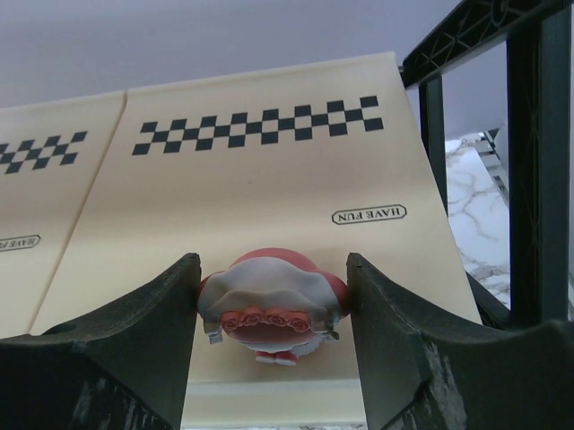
> What is the depth value of the surface at (211, 150)? In metres, please. Roughly is fine.
0.26
> Where along the depth axis is the surface at (476, 380), counting from the camera? In metres, please. Roughly is fine.
0.05
> Distance of the surface at (456, 153) from the lens? In metres, please. Roughly is fine.
0.51
